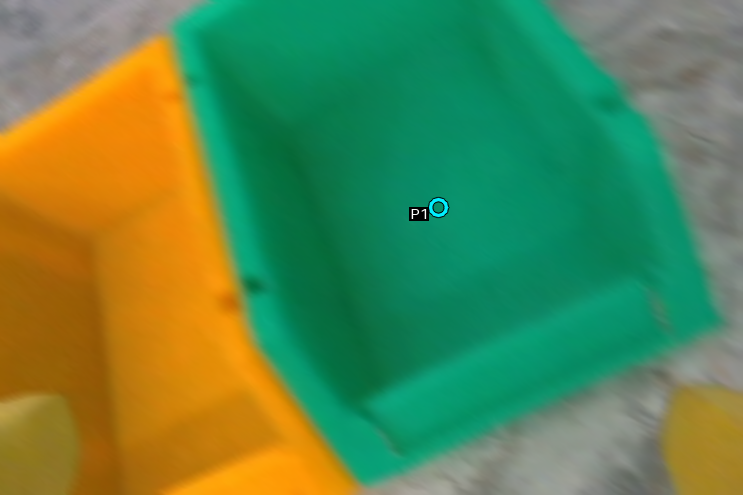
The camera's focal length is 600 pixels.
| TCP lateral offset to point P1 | Right by 3.1 centimetres |
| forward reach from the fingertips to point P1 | 15.4 centimetres |
